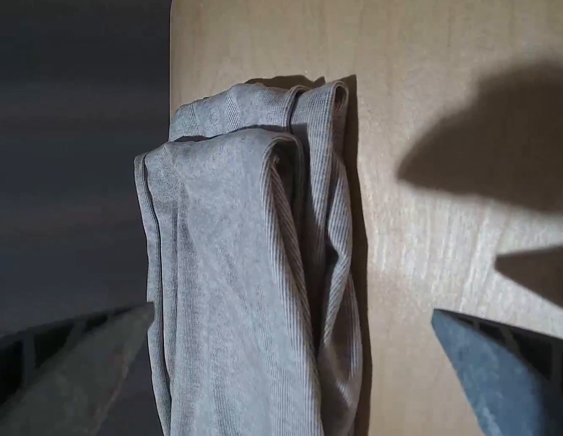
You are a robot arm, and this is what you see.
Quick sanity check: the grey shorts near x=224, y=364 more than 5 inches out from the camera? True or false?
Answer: True.
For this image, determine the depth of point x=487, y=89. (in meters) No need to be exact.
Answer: 0.13 meters.
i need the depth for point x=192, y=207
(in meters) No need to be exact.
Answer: 0.33 meters.
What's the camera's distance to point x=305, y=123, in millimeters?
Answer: 184 millimeters.
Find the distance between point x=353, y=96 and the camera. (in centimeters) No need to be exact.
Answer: 19 centimeters.
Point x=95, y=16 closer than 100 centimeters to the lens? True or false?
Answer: True.
